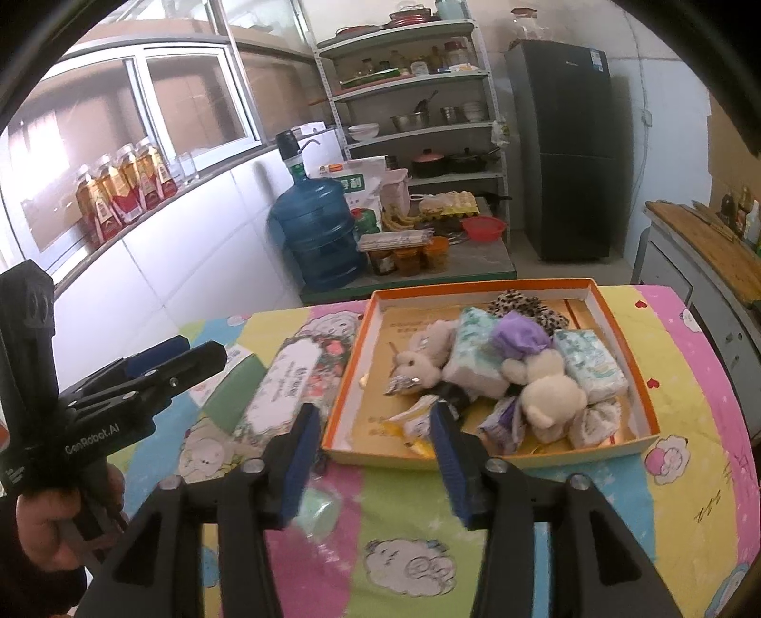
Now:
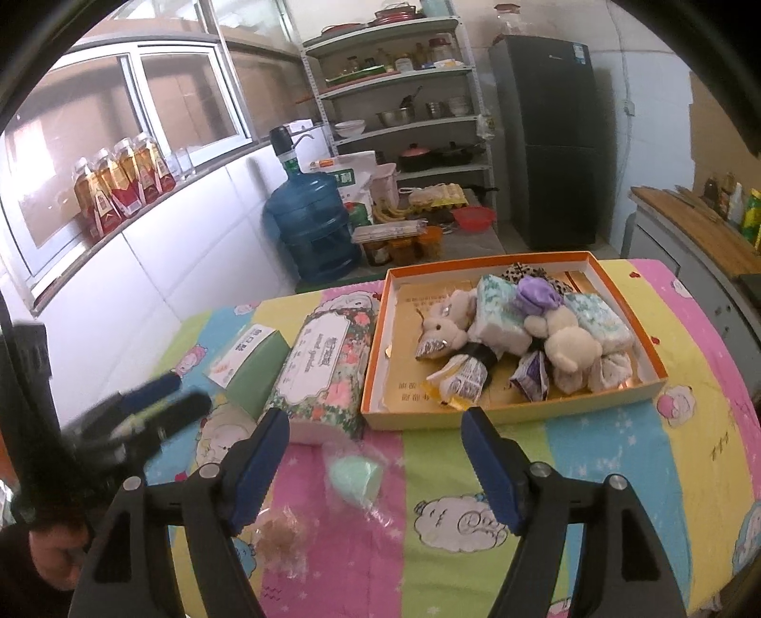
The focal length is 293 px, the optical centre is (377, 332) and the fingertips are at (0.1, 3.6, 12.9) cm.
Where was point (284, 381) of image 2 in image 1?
[252, 408]
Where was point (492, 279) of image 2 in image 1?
[474, 313]
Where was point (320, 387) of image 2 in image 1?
[283, 419]
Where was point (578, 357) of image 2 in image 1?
[555, 412]
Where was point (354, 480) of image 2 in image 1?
[310, 512]
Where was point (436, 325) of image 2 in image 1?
[409, 361]
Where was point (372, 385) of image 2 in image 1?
[339, 418]
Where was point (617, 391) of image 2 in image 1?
[597, 449]
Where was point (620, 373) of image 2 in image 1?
[605, 429]
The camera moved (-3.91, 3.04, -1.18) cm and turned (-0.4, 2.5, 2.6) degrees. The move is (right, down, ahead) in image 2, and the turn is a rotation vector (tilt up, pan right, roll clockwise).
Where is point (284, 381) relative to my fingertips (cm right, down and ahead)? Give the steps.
In image 1: (252, 408)
Lens distortion: too large to triangulate
Depth by eye ≈ 26.2 cm
Right of the camera ≈ -8.7 cm
Down from the camera ≈ 4.7 cm
Offset = (right, down, depth) − fingertips = (-8.7, 4.7, 26.2) − (0.1, 3.6, 12.9) = (-8.8, 1.1, 13.3) cm
Is that point where the fingertips would close? no
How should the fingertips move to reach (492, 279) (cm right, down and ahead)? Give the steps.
In image 1: (474, 313)
Lens distortion: too large to triangulate
Depth by eye ≈ 27.6 cm
Right of the camera ≈ 11.7 cm
Down from the camera ≈ -5.3 cm
Offset = (right, down, depth) − fingertips = (11.7, -5.3, 27.6) − (0.1, 3.6, 12.9) = (11.6, -8.9, 14.7) cm
Is that point where the fingertips would close? no
